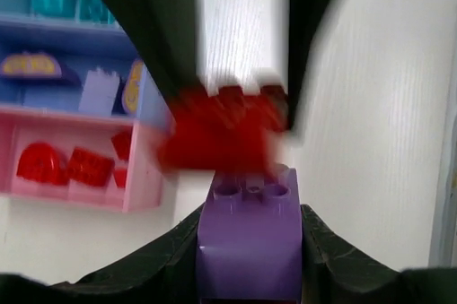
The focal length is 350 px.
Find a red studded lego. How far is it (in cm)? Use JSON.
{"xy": [89, 168], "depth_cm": 33.3}
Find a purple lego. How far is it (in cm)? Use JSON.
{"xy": [249, 253], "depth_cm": 10.1}
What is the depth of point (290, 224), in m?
0.11
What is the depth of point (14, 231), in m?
0.35
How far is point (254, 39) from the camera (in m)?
0.35
